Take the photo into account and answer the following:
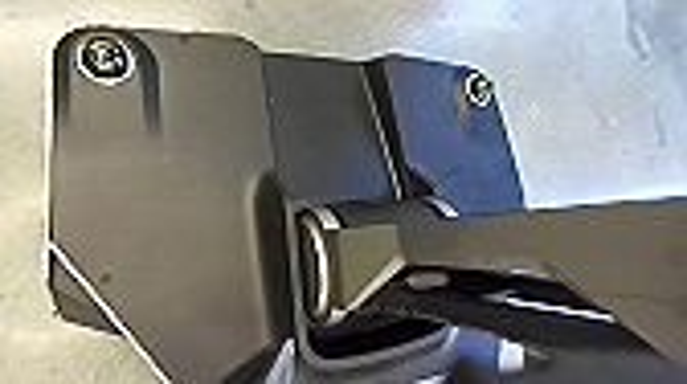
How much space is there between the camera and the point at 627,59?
1.27 m

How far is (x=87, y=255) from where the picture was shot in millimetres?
352

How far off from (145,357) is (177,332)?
34mm

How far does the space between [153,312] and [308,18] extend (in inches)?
28.05

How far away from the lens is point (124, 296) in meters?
0.36

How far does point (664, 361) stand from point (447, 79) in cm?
55.2

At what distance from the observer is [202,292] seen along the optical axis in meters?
0.38

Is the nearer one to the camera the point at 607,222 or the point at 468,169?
the point at 607,222

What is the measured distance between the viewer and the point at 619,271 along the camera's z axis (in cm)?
16.8

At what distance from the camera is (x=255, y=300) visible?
39.2cm

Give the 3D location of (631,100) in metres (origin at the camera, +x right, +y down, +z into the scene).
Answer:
(0.972, -0.311, 1.249)

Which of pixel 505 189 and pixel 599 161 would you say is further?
pixel 599 161

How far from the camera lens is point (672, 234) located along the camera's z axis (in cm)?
15.3

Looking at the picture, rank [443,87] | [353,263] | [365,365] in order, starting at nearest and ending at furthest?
[353,263] < [365,365] < [443,87]

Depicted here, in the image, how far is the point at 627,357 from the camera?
17.3 cm

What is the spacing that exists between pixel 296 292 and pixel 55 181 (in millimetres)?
256

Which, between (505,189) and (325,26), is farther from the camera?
(325,26)

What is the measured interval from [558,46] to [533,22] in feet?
0.36

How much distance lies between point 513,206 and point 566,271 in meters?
0.44

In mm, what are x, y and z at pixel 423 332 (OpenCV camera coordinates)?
(98, 173, 454)

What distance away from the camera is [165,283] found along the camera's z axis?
1.217ft

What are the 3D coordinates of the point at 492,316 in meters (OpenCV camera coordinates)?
(0.096, 0.080, 0.238)

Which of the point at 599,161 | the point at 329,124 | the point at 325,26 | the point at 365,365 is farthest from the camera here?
the point at 599,161
